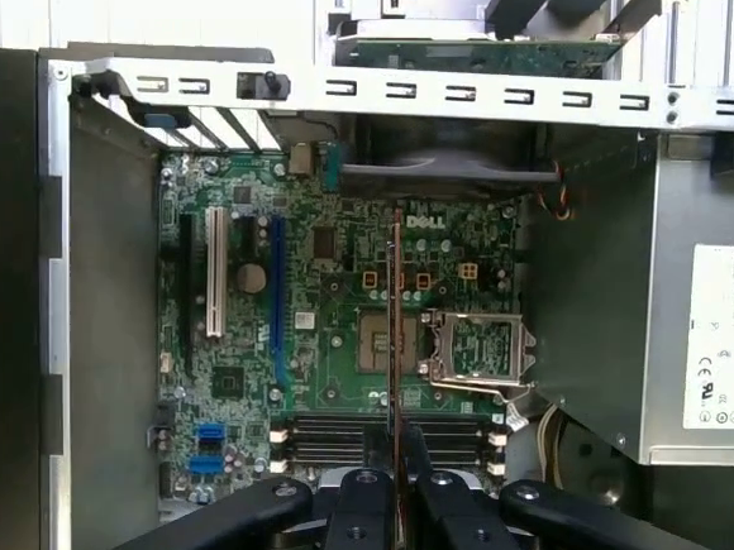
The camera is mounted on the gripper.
**Depth order question: does the spot at (18, 99) come after the spot at (559, 419) going away from the camera? Return a boolean.**
false

**Say the depth of the motherboard at (333, 295).**
0.345 m

**Which has more distance from the camera: the spot at (195, 506) or the spot at (122, 319)?**
the spot at (195, 506)

**Checking: how far is the spot at (390, 223) from the spot at (18, 99)?**
0.219 m

**What is the distance between the camera and the spot at (390, 223)?**
0.343 m

**Check: the spot at (234, 33) nearer than 0.8 m to camera? Return a boolean.**
true

**What's the spatial distance between the spot at (195, 506) and the motherboard at (333, 295)?**
0.182 m

**Estimate depth: the spot at (258, 273).**
0.336 m

